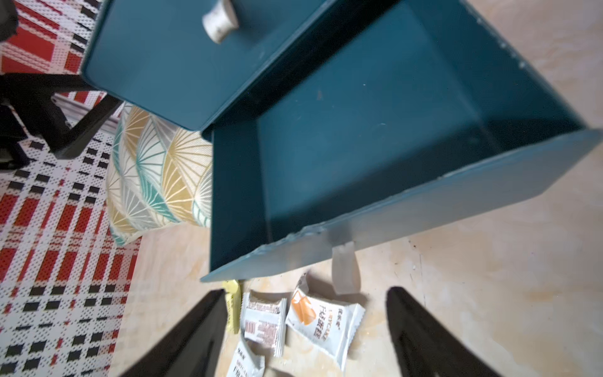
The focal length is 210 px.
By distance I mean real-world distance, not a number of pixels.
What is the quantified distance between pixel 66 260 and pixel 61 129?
2.018ft

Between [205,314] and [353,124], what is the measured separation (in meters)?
0.154

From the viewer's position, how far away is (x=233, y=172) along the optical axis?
0.194 meters

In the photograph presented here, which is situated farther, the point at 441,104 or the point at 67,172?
the point at 67,172

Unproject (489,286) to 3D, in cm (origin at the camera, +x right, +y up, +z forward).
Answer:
(14.0, -7.1, 15.8)

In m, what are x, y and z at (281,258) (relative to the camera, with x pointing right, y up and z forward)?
(-0.013, -0.041, 0.127)

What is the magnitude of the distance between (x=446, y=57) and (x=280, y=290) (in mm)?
274

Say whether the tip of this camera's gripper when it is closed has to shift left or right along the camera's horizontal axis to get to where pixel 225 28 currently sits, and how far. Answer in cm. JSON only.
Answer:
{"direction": "left", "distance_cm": 3.9}

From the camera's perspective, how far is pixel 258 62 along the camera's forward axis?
0.464 ft

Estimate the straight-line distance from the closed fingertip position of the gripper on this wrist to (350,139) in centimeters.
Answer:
12.1

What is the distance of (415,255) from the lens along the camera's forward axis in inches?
7.57

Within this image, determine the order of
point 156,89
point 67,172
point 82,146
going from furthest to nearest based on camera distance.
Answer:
point 67,172 → point 82,146 → point 156,89

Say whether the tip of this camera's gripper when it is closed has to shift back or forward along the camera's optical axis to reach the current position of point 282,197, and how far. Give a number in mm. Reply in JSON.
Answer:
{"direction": "forward", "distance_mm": 107}

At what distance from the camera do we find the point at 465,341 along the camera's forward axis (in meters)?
0.157

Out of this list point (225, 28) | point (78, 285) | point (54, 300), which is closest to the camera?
point (225, 28)

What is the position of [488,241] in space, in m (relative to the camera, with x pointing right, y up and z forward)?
(0.145, -0.041, 0.165)

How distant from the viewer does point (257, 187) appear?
0.211m

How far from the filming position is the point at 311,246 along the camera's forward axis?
0.113 metres

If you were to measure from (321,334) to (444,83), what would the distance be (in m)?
0.223

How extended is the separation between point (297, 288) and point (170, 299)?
13.98 inches

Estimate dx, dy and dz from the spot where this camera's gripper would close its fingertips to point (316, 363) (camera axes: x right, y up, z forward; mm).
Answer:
(13, -123, 125)

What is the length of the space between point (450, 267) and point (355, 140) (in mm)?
126

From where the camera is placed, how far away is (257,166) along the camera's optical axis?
0.724ft

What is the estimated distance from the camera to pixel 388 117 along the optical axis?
6.20 inches

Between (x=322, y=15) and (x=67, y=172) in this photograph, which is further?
(x=67, y=172)

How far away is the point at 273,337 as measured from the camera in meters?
0.241

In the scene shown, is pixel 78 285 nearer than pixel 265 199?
No
